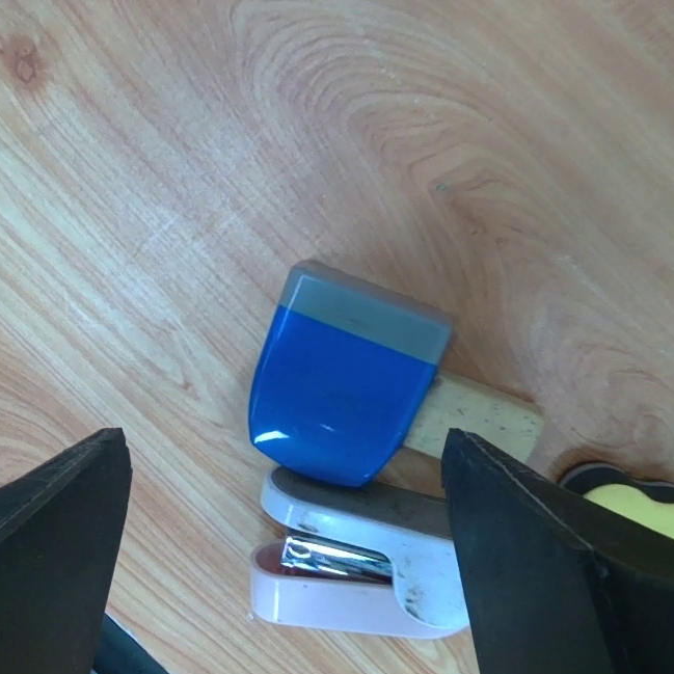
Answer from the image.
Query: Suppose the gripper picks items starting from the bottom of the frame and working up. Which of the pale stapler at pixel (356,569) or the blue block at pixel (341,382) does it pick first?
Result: The pale stapler.
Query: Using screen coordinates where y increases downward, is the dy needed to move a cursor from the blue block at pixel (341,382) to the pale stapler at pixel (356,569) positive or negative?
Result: Positive.
